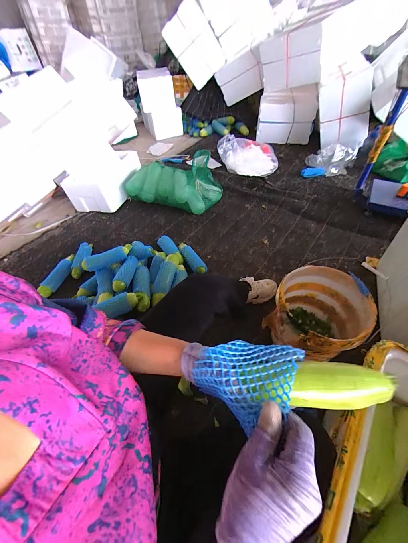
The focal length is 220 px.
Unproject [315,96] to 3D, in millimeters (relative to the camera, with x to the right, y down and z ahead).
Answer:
(787, -1230, 1566)

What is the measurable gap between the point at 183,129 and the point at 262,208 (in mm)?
1253

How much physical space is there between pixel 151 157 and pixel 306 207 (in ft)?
4.048

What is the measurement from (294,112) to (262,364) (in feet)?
6.412

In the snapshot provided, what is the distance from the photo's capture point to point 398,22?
1.706 metres

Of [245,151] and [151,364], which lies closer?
[151,364]

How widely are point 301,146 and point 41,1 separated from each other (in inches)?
88.04

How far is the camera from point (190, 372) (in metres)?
0.320

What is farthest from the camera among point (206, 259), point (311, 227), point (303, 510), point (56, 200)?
point (56, 200)

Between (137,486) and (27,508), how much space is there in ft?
0.310

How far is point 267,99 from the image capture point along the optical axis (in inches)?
65.57

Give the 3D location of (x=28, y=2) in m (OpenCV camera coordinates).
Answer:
(-1.324, -2.034, 1.685)

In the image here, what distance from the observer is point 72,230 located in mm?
1249

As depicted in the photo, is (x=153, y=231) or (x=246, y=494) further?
(x=153, y=231)

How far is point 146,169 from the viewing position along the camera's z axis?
136.2 centimetres

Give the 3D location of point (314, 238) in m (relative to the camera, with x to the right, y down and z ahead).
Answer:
(0.563, -0.168, 1.137)

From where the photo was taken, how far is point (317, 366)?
11.61 inches

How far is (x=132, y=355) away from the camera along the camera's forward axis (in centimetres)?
35.8

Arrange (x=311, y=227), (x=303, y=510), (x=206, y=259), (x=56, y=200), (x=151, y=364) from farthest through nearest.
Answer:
1. (x=56, y=200)
2. (x=311, y=227)
3. (x=206, y=259)
4. (x=151, y=364)
5. (x=303, y=510)

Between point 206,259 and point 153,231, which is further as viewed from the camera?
point 153,231

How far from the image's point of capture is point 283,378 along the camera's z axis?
0.279 meters

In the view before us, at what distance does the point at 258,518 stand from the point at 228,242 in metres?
0.988

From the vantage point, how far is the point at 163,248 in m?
1.109
